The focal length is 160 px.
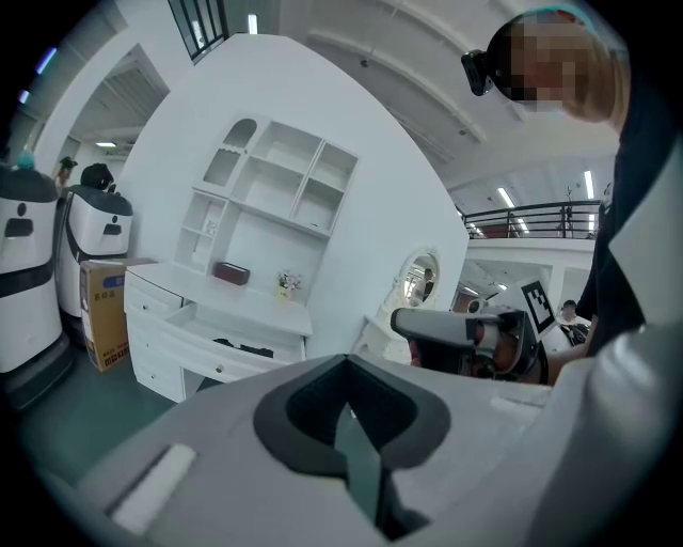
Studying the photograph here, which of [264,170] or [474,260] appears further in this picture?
[474,260]

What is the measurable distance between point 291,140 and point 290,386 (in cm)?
144.9

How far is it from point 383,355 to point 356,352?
38.0cm

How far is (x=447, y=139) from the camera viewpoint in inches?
135.85

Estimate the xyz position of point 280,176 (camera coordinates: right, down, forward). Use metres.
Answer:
(-0.451, -0.706, 1.024)

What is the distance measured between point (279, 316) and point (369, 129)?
1.738m

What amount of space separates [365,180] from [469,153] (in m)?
5.276

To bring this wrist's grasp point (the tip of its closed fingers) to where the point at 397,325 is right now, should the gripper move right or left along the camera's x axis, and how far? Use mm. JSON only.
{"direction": "right", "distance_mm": 43}

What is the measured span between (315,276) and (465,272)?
5322mm

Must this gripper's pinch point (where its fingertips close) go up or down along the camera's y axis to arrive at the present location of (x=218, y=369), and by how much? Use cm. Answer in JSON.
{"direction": "down", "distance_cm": 24.0}

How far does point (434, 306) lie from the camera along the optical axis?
163.0 cm

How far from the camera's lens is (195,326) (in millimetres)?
549

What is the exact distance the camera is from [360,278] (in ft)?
4.413

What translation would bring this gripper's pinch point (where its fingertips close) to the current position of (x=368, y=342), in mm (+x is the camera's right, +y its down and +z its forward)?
(209, 510, 1146)

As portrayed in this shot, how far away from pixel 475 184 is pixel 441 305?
4.810 meters

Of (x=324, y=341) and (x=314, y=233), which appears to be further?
(x=324, y=341)

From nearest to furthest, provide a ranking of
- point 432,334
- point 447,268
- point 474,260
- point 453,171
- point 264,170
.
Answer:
point 432,334
point 264,170
point 447,268
point 474,260
point 453,171

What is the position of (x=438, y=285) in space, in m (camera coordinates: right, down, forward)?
(1.028, 0.127, 1.581)

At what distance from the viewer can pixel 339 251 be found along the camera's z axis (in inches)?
49.63

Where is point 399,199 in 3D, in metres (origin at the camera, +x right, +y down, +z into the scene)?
(0.531, -0.693, 1.369)

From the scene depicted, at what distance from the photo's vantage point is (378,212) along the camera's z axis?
1.321 meters

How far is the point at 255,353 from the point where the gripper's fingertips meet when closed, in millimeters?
551

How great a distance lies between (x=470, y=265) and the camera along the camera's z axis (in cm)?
392.2

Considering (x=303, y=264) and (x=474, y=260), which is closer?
(x=303, y=264)

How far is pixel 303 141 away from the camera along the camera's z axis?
0.978m

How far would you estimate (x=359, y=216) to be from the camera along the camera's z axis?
1.274 meters

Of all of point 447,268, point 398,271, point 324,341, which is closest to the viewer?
point 324,341
